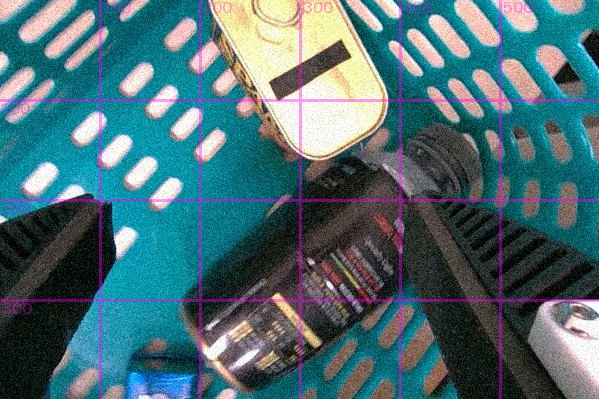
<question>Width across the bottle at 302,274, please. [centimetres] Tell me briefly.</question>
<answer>About 7 cm.</answer>
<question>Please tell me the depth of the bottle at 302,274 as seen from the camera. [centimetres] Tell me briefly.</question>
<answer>About 18 cm from the camera.</answer>
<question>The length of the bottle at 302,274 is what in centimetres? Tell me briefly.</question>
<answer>About 16 cm.</answer>
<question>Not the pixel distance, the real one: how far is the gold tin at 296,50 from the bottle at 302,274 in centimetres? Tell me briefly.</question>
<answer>Roughly 10 cm in a straight line.</answer>
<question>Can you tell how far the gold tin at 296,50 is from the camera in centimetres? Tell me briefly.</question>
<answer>Approximately 19 cm.</answer>
